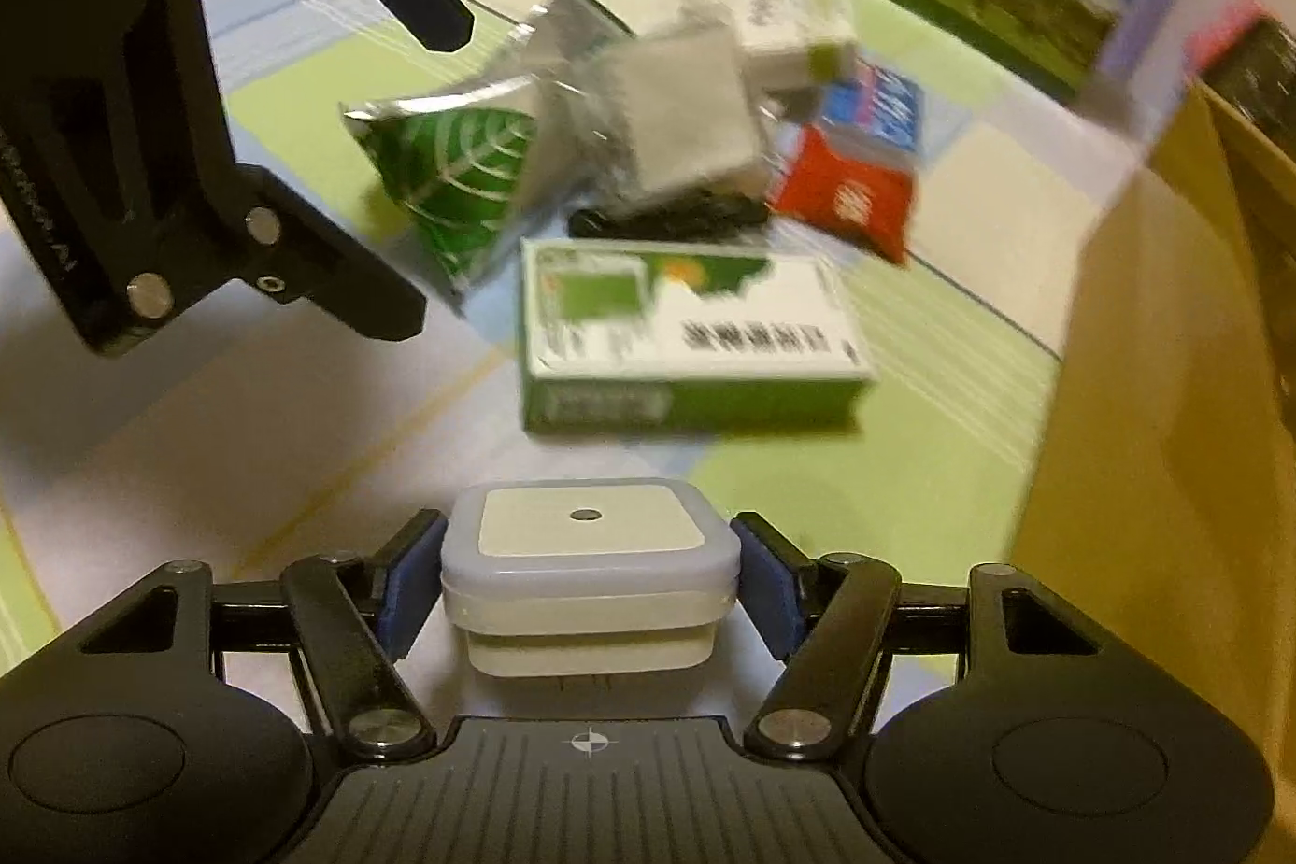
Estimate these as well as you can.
Could you tell me whether the green spray box would fit into a gap 0.1 m wide?
Answer:
Yes
Is the white plug-in night light's width under 0.1 m?
Answer:
Yes
Could you work out the distance between the white plug-in night light at (x=587, y=577) and the green spray box at (x=690, y=334)? Tell me briefly.
Answer:
That's roughly 0.114 m.
Checking: how far is the foil snack bag at (x=465, y=162) from the red packet at (x=848, y=194)? Tell me briefly.
Answer:
Looks like 0.160 m.
Tell me which of the white plug-in night light and the checked tablecloth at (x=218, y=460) sits nearer to the lens. Tell me briefly.
Answer:
Pretty sure it's the white plug-in night light.
